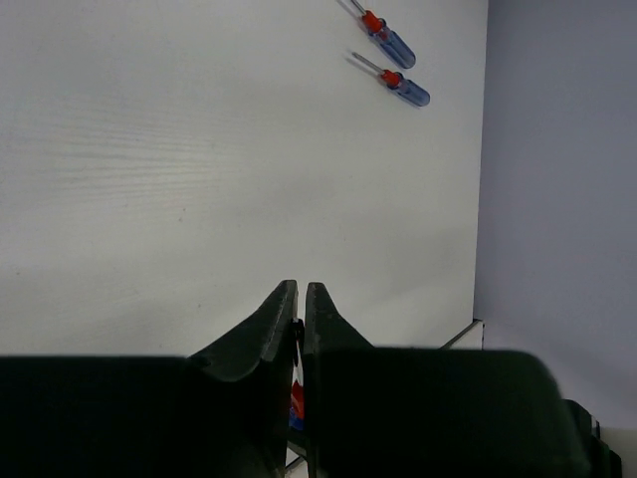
Q: How far from the camera would you say the point at (166, 269) is? (in centimeters)
A: 27.3 centimetres
Q: So which is further, the point at (608, 114) or the point at (105, 21)?
A: The point at (608, 114)
Q: Is the point at (499, 196) in front of the point at (286, 68), as seen from the camera? Return a boolean.
A: False
Q: How far into the scene is the point at (576, 324), counting from the camera? (in centimeters)
A: 67.9 centimetres
